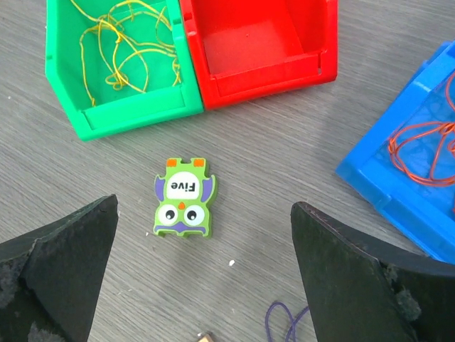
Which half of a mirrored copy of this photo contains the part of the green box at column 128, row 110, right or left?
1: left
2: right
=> 2
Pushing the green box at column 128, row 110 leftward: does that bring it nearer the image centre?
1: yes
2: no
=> 2
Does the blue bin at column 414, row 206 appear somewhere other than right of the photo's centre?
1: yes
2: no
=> 2
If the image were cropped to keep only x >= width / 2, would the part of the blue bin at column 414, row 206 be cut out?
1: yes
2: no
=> 2
